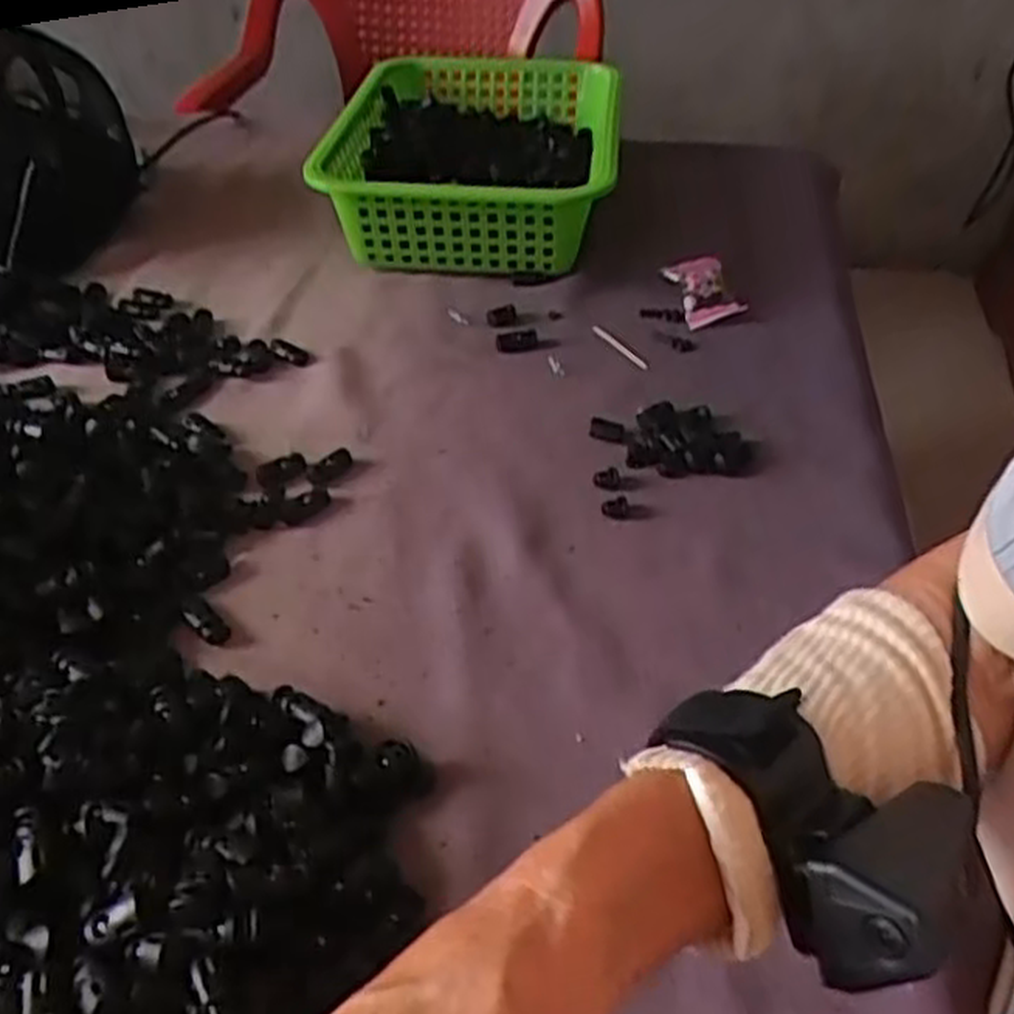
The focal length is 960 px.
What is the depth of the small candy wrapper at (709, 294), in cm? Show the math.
Opposite edges: (688, 260), (719, 322)
Actual size ≈ 5.0 cm
Size in the image = √((719 - 688)² + (322 - 260)²) = 69 px
Depth = focal length × actual size / size in the image = 960 × 5.0 / 69 = 69.6 cm
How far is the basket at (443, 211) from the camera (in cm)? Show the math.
Opposite edges: (303, 166), (618, 166)
Actual size ≈ 26.2 cm
Size in the image = 618 - 303 = 315 px
Depth = focal length × actual size / size in the image = 960 × 26.2 / 315 = 79.8 cm
